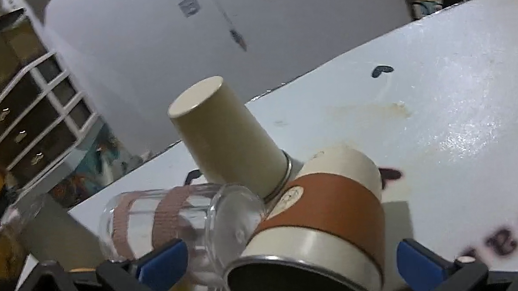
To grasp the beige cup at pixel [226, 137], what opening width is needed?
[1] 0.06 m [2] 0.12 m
1
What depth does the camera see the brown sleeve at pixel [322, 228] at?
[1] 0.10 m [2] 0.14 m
2
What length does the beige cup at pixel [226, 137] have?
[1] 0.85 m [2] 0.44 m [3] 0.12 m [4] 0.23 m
3
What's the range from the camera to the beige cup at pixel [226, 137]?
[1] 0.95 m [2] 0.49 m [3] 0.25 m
3
